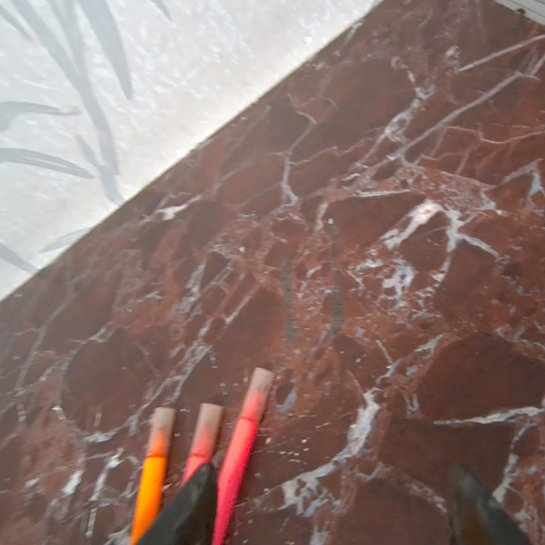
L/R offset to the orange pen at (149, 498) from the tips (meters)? left 0.130 meters
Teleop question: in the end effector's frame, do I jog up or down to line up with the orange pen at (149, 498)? down
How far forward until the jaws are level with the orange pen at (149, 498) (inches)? 4.6 inches
